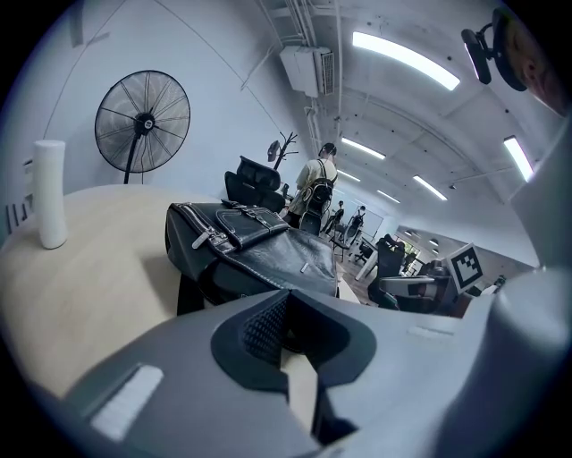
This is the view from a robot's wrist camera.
The distance from the camera to the point at <321, 300> comes out to 8 cm.
The distance between the lens and the point at <392, 197> is 438 cm.
The distance between the lens and the point at <285, 250> is 26 cm.
The estimated depth of the point at <188, 183> from the camera is 139 cm.
